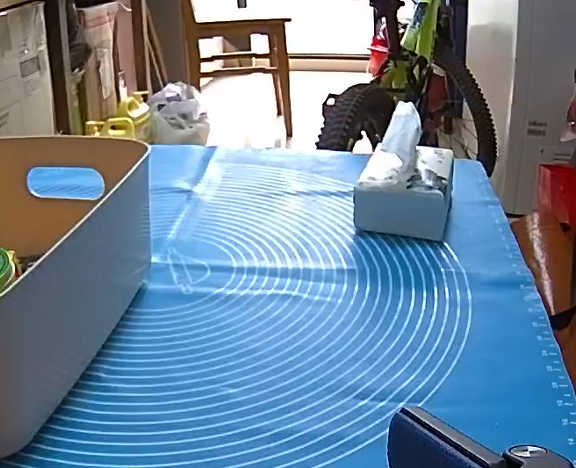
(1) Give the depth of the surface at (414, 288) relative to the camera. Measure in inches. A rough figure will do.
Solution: approximately 22 inches
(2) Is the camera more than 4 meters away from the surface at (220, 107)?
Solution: no
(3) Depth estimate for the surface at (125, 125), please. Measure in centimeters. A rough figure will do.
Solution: approximately 184 centimeters
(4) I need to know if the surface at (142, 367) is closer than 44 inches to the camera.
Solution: yes
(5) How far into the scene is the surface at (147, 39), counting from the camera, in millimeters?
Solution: approximately 2266 millimeters
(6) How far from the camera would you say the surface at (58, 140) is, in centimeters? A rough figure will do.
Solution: approximately 56 centimeters
